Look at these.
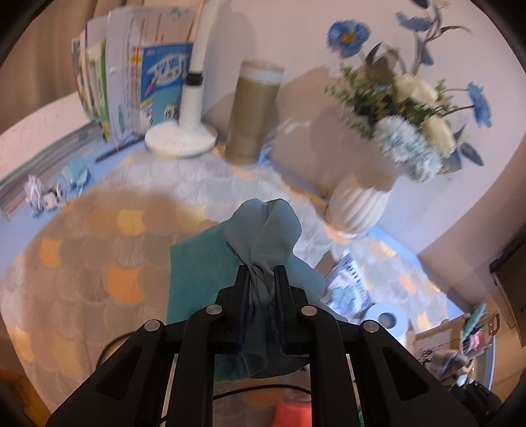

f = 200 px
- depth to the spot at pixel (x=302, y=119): 33 cm
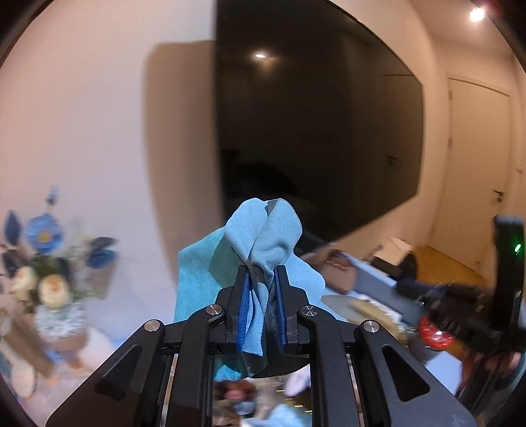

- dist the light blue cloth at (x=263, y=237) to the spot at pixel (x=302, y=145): 22 cm
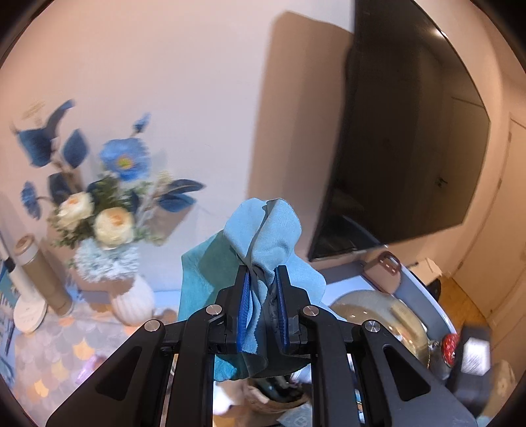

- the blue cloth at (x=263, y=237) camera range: 11 cm
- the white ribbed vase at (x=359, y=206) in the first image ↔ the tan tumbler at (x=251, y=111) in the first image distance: 22 cm
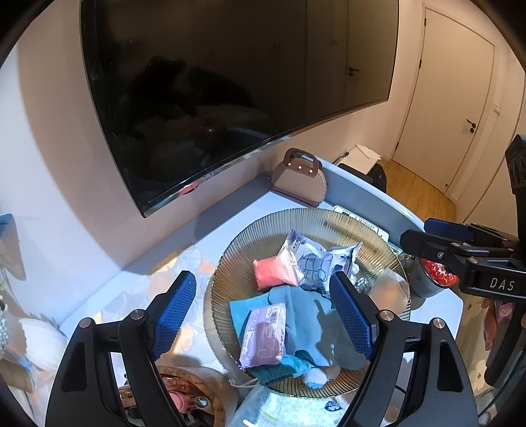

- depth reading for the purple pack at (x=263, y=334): 18 cm
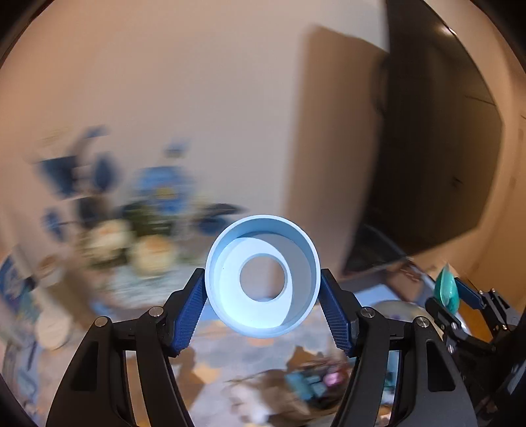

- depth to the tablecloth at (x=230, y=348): 33 cm
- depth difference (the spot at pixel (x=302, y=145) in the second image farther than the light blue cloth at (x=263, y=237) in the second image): 18 cm
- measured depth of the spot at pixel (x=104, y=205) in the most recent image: 24 cm
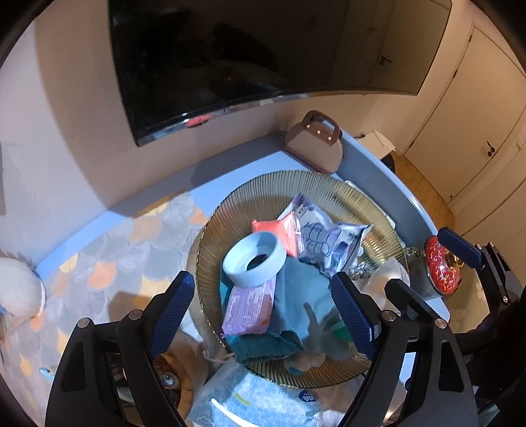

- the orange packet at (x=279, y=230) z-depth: 23 cm
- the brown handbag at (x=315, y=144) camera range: 34 cm
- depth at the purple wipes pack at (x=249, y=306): 17 cm
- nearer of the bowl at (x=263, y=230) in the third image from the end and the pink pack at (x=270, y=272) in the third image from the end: the pink pack
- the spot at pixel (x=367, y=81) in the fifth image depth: 25 cm
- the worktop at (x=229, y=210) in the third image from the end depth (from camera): 40 cm
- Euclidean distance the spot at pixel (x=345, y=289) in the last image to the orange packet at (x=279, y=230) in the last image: 14 cm
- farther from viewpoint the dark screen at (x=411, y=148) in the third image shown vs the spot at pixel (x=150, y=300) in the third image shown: the spot at pixel (x=150, y=300) in the third image shown
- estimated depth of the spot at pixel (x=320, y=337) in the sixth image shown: 16 cm
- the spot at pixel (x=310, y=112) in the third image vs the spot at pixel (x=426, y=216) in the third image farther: the spot at pixel (x=426, y=216) in the third image
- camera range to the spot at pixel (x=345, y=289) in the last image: 9 cm
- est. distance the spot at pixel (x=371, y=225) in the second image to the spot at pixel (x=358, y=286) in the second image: 38 cm
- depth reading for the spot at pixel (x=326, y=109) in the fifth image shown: 26 cm
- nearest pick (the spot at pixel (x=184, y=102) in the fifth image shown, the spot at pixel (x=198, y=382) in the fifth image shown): the spot at pixel (x=184, y=102) in the fifth image shown
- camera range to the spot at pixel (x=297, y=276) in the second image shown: 12 cm
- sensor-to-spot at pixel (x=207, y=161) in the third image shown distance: 29 cm
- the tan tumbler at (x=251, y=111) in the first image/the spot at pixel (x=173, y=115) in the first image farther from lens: the spot at pixel (x=173, y=115) in the first image
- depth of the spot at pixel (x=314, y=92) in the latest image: 22 cm
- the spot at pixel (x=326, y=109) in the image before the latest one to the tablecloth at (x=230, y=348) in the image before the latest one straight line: 45 cm
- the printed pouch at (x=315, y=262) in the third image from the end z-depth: 24 cm
